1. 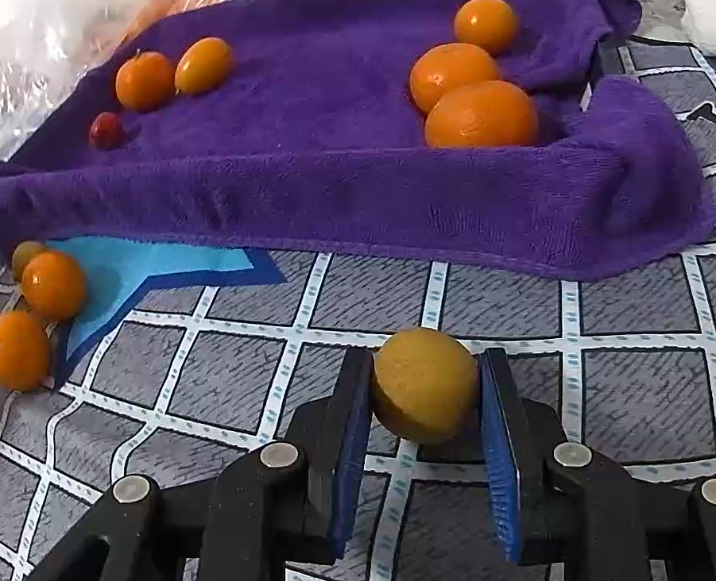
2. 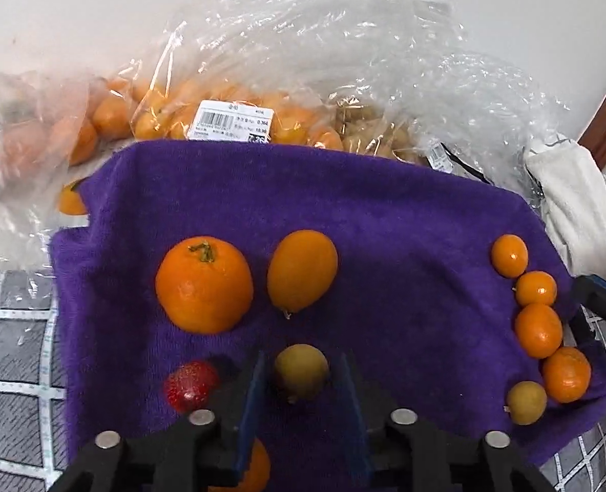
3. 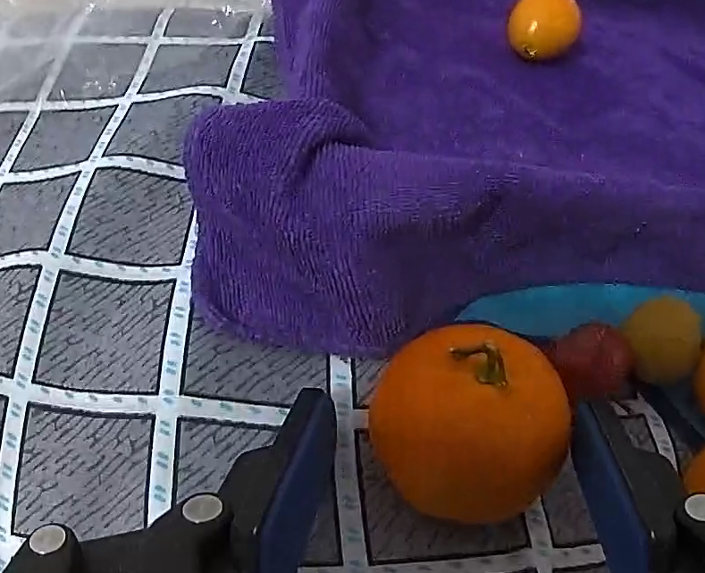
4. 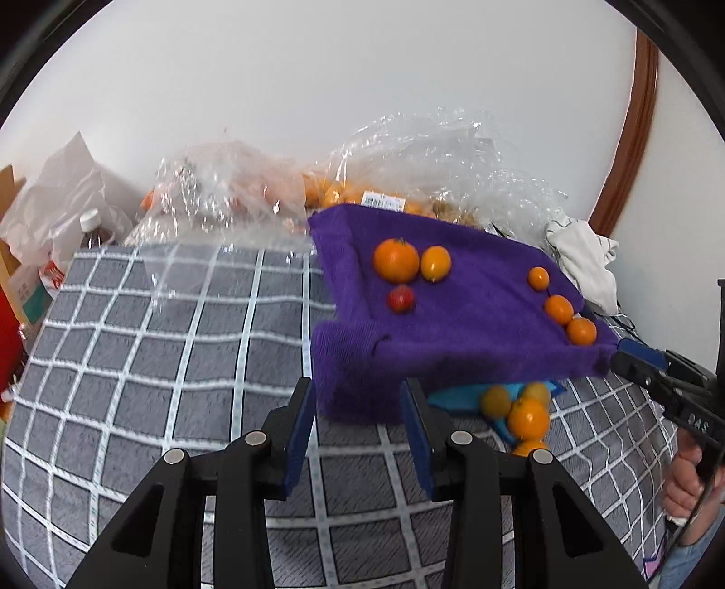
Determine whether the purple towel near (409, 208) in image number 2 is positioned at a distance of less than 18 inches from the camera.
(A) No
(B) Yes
B
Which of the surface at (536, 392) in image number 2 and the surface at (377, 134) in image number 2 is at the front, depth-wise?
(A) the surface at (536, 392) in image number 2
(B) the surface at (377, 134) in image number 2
A
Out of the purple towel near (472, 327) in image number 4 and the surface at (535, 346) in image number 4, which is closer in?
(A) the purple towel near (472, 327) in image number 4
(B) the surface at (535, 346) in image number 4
B
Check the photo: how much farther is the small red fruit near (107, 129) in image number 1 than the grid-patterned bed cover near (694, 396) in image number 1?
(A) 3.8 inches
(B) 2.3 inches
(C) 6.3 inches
C
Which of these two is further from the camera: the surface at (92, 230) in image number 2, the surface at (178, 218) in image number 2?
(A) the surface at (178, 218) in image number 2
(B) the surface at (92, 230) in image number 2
A
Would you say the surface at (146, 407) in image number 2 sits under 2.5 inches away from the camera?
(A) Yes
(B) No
B
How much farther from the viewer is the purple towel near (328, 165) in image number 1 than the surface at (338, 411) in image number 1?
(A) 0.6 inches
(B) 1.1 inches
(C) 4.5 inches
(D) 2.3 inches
D
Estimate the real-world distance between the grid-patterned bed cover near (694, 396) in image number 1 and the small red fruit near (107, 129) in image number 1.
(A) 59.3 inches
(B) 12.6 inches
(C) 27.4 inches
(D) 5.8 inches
B
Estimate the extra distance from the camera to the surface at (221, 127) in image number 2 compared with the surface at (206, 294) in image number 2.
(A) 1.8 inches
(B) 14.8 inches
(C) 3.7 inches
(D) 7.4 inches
C
